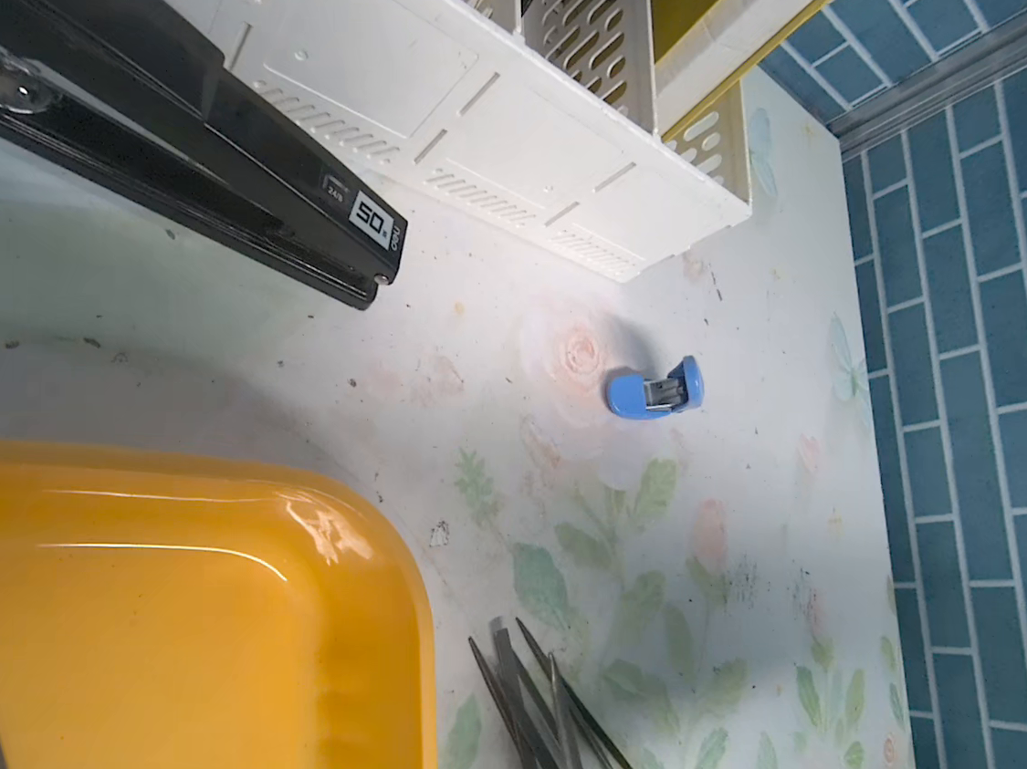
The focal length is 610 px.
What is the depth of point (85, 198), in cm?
20.9
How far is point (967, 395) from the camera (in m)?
0.630
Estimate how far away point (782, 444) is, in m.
0.513
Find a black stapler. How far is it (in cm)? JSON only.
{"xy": [161, 104], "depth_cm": 18.1}
